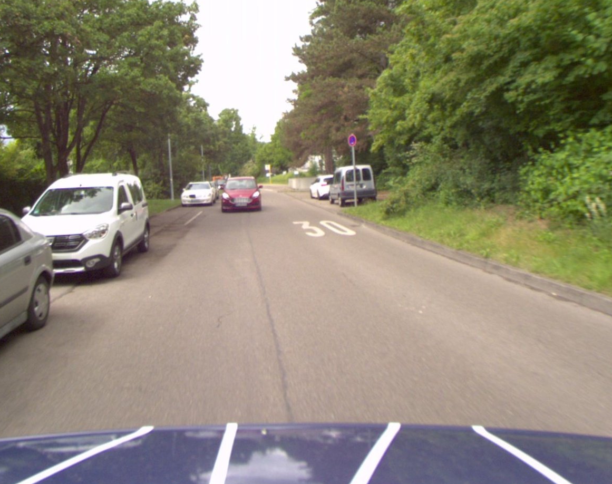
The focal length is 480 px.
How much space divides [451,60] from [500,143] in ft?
7.24

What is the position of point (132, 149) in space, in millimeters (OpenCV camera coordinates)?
(-10170, -5308, 26099)

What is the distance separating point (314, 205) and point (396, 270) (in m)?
16.4

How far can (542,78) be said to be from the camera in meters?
7.84

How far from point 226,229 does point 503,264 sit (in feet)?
30.8

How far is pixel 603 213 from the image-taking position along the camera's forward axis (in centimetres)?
755

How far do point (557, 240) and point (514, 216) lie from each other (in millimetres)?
2308

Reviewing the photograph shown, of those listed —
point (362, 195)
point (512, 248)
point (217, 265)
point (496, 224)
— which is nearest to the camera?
point (512, 248)

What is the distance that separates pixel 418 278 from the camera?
318 inches

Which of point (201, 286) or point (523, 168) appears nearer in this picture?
point (201, 286)

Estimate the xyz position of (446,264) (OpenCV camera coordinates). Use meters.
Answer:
(2.38, 0.35, 9.13)

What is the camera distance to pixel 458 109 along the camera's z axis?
11.4 meters

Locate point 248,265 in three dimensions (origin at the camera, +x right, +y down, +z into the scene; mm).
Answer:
(-1199, 438, 9336)

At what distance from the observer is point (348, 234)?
1369 cm

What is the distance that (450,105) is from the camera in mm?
10747

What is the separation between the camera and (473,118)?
37.4 ft

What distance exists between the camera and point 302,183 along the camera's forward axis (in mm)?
45503

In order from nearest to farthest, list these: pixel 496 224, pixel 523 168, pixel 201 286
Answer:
pixel 201 286 < pixel 496 224 < pixel 523 168

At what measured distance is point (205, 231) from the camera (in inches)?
596

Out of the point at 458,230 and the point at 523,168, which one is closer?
the point at 458,230

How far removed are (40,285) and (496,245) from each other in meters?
7.37

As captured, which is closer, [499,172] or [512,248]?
[512,248]

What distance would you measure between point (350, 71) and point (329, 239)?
59.0ft
